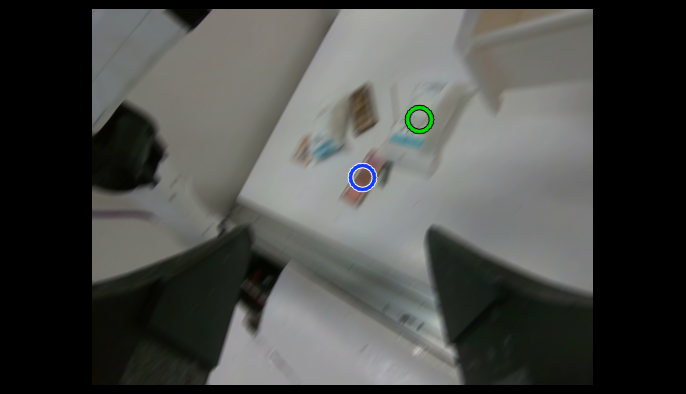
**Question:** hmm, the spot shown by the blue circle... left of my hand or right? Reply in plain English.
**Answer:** I'm going with right.

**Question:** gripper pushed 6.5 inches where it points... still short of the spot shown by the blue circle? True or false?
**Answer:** True

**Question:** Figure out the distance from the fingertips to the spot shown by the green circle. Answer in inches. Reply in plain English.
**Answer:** Around 15.4 inches, I'd say.

